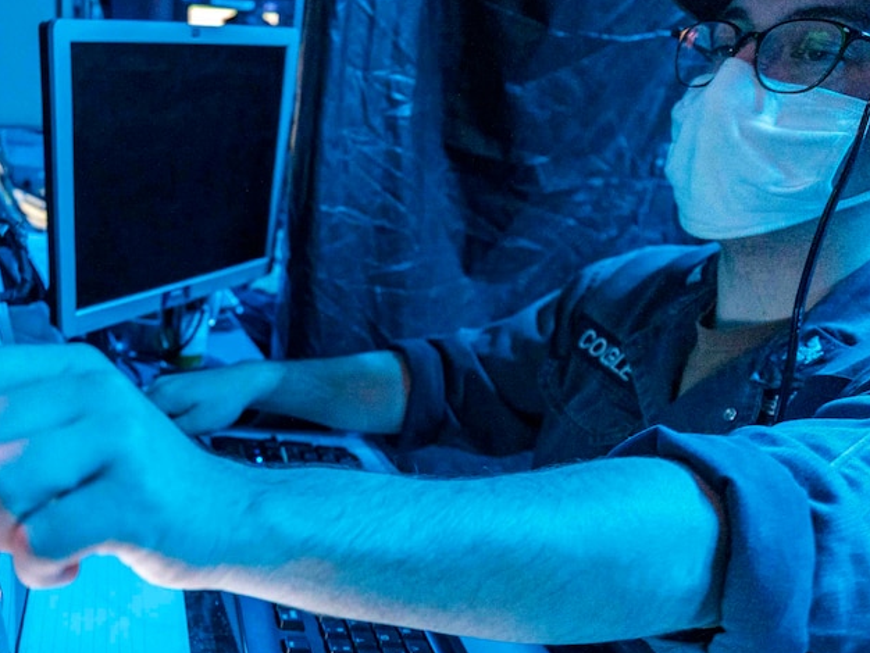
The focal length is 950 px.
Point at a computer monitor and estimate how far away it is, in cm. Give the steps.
Pixel: (160, 161)
Edges: (110, 325), (200, 28)
Size in pixels = sqrt((200 - 110)^2 + (325 - 28)^2) = 310 px
Actual size ≈ 27.9 cm
Distance = focal length * actual size / size in pixels = 950 * 27.9 / 310 = 85.5 cm
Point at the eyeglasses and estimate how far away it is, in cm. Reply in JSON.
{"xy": [788, 54], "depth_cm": 68.7}
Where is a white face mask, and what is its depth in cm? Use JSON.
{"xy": [766, 153], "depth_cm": 69.3}
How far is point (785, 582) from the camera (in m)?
0.440
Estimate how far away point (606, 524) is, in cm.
43.3
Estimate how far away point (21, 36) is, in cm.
94.9
